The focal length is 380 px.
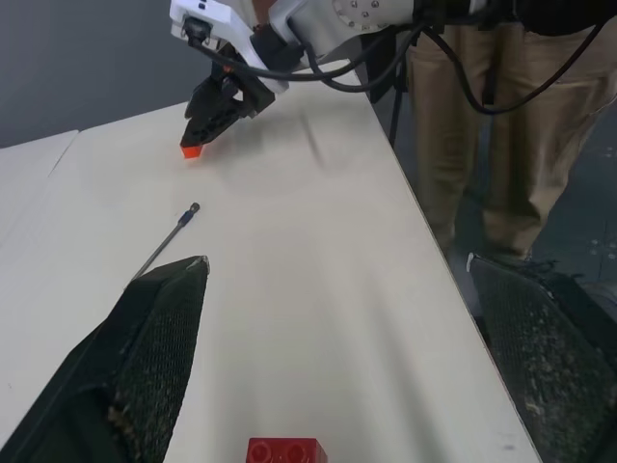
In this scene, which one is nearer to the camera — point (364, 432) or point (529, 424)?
point (529, 424)

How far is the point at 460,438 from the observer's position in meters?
0.173

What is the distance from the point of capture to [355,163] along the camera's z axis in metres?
0.334

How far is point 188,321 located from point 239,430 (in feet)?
0.454

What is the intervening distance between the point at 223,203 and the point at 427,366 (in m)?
0.218

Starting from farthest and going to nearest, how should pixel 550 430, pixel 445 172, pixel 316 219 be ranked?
pixel 445 172 → pixel 316 219 → pixel 550 430

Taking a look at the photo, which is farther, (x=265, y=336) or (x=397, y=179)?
(x=397, y=179)

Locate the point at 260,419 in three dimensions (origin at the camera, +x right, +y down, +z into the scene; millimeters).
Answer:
(-25, 97, 198)

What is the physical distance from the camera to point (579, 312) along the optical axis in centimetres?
6.5

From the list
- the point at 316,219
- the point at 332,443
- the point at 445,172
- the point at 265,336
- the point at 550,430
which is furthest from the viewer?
the point at 445,172

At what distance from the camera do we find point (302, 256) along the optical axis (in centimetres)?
27.2

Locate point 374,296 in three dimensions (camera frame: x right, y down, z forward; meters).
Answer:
(0.041, 0.039, 0.236)

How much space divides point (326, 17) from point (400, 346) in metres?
0.248

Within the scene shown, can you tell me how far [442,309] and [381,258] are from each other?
0.053 metres

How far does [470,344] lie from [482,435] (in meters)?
0.045

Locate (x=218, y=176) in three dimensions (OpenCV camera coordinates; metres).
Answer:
(-0.088, -0.056, 0.368)

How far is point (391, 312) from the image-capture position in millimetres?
226

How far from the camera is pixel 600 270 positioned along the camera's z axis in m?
1.005

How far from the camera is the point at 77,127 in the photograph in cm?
62.7

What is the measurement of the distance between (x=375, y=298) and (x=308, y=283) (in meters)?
0.046

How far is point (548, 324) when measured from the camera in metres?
0.069

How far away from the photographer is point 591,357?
59 mm

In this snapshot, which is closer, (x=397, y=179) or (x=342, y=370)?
(x=342, y=370)
